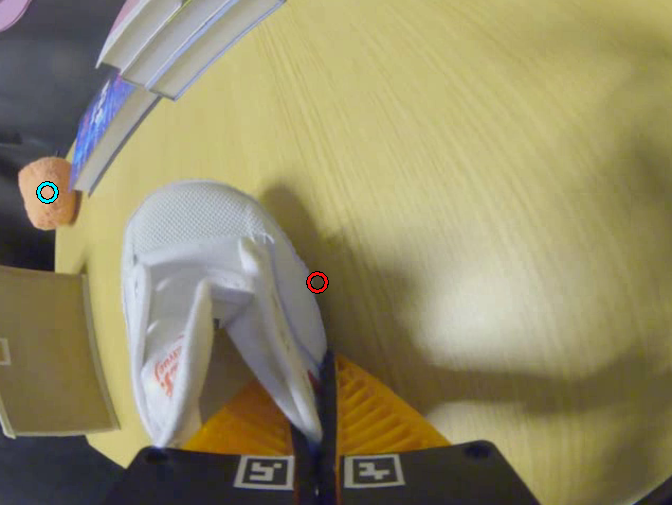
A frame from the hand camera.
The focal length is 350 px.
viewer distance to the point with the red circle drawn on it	7.2 inches.
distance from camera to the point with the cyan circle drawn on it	17.0 inches.
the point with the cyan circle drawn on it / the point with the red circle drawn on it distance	21.9 inches.
